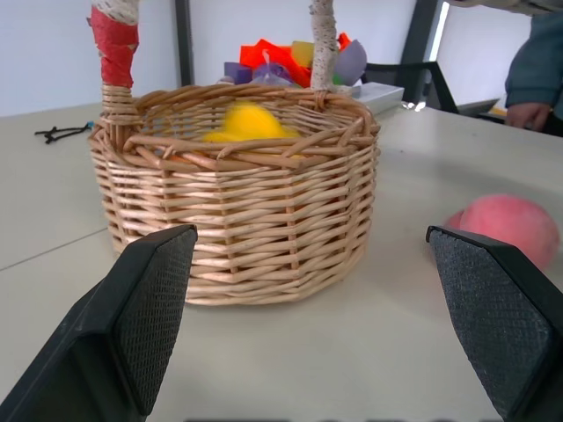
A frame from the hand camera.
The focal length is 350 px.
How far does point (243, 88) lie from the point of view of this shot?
It's roughly 32.7 centimetres from the lens.
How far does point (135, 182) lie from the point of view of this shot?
It's roughly 18.8 centimetres from the lens.
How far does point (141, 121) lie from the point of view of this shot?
It's roughly 18.7 centimetres from the lens.
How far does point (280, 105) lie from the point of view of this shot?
It's roughly 33.5 centimetres from the lens.
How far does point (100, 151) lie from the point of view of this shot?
It's roughly 20.6 centimetres from the lens.
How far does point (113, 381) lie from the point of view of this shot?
It's roughly 6.1 centimetres from the lens.
